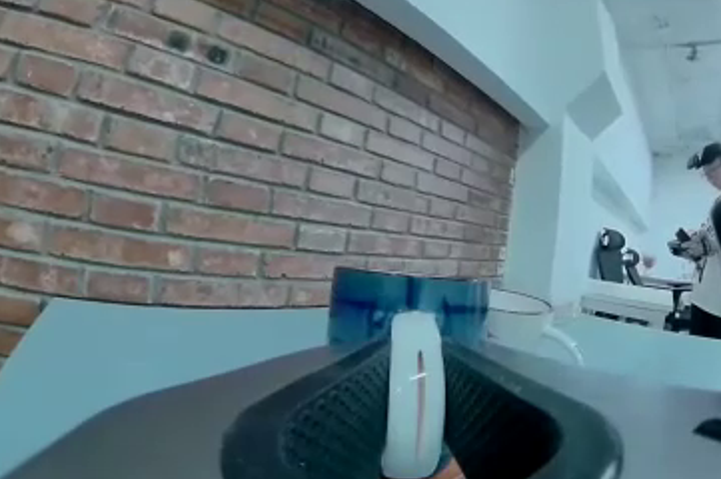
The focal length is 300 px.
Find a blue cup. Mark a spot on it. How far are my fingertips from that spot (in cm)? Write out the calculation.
Where the fingertips would meet: at (427, 334), depth ~ 11.0 cm
Blue cup: at (364, 298), depth ~ 11.8 cm
Ahead = object depth - fingertip depth = 11.8 - 11.0 = 0.8 cm
Right of the fingertips ~ -2.5 cm
Down from the fingertips ~ -1.2 cm
Distance = sqrt(ahead**2 + right**2 + down**2) = sqrt(0.8**2 + (-2.5)**2 + (-1.2)**2) = 2.9 cm
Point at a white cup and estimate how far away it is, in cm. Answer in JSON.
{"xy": [416, 370], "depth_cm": 9.6}
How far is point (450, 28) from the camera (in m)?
0.649
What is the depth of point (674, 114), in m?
3.138
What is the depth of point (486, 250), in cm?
101.0
